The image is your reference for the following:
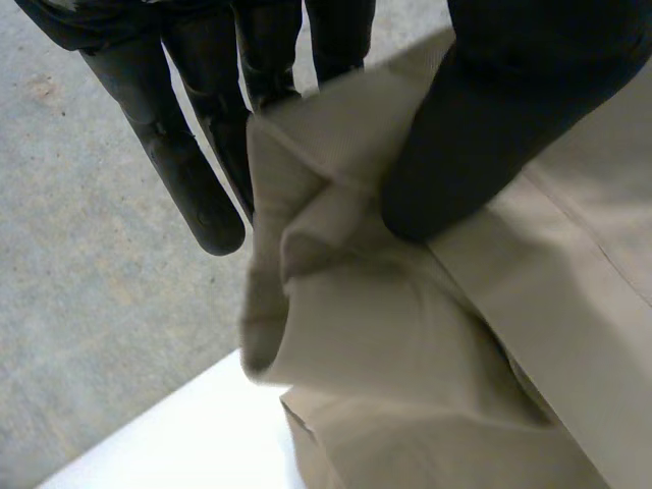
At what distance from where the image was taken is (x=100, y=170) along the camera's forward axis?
0.503m

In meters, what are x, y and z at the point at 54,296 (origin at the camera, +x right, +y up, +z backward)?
(-0.342, -0.062, -0.498)

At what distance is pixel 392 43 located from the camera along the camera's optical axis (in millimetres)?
600

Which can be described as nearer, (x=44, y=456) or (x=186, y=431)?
(x=186, y=431)

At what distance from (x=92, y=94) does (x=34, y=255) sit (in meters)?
0.213

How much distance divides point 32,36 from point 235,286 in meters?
0.391

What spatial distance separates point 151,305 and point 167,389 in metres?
0.118

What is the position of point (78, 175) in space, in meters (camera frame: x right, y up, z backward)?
(-0.311, 0.091, -0.497)

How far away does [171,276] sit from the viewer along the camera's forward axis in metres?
0.534

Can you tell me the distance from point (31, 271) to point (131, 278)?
0.378ft

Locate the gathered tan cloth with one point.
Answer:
(408, 368)

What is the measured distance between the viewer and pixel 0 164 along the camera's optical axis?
1.556ft

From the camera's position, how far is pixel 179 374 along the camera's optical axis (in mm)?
543

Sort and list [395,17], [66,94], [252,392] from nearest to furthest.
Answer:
[252,392]
[66,94]
[395,17]

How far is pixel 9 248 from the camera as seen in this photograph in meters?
0.482

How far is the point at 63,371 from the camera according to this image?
0.506 m

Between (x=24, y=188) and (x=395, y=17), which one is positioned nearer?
(x=24, y=188)

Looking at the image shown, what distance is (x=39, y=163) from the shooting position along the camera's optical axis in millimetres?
485
